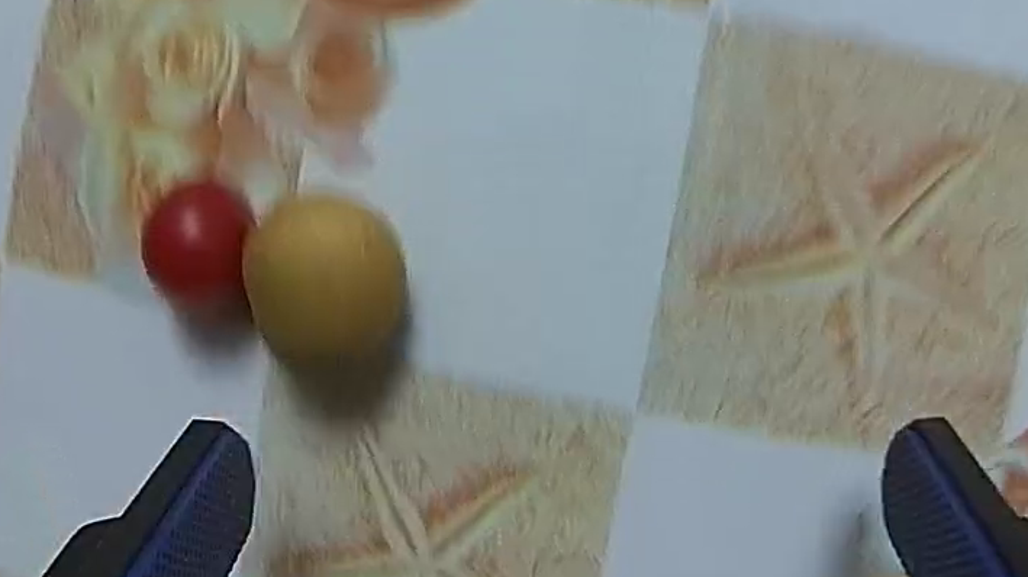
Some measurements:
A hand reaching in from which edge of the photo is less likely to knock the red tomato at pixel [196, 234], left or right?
Right.

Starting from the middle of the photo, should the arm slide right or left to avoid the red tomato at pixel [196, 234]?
Right.

